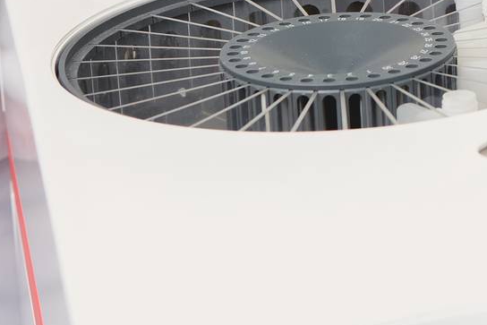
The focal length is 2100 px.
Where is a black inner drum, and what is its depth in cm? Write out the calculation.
Pixel: (279, 49)
Edges: (60, 75), (456, 28)
Span in the image = sqrt((456 - 60)**2 + (75 - 28)**2) = 399 px
Real span ~ 25.7 cm
Depth = focal length * real span / span in the image = 2100 * 25.7 / 399 = 135.3 cm
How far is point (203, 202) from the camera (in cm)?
112.5
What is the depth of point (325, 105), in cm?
126.7
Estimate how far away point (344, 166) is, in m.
1.159
